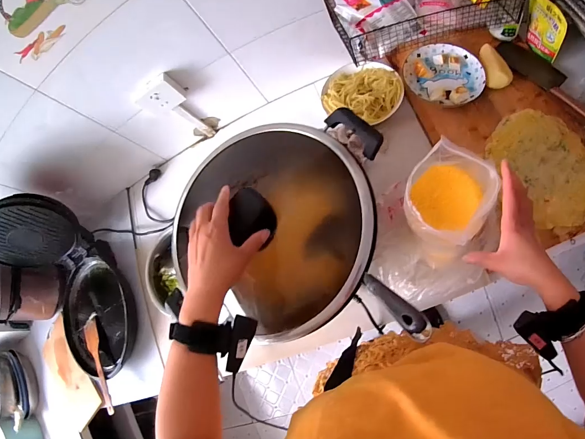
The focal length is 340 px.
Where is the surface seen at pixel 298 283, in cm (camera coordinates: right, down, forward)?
(1.0, 10.5, 55.6)

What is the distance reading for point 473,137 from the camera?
0.63 m

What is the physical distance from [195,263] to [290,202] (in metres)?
0.26

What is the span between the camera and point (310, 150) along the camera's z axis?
0.71 metres

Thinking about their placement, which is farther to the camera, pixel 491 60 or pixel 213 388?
pixel 491 60

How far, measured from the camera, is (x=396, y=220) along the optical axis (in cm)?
56.3

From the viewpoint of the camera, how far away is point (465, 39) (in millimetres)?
674

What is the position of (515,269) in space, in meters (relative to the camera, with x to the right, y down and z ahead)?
(0.263, 0.053, 0.337)

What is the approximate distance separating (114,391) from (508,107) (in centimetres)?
127.2

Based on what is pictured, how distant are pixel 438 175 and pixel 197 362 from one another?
42.5 cm

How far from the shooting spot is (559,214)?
1.709 ft

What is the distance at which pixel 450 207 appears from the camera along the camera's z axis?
48.1cm

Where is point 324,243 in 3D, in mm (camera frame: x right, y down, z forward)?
(54, 41, 572)

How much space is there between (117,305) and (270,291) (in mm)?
542

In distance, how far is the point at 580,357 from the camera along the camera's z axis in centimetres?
26.5

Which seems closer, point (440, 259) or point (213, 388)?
point (213, 388)

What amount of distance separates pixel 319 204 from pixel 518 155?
413 millimetres

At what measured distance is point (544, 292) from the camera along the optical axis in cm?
30.7

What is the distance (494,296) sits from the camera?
115.4 cm

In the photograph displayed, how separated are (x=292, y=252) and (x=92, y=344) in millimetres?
685
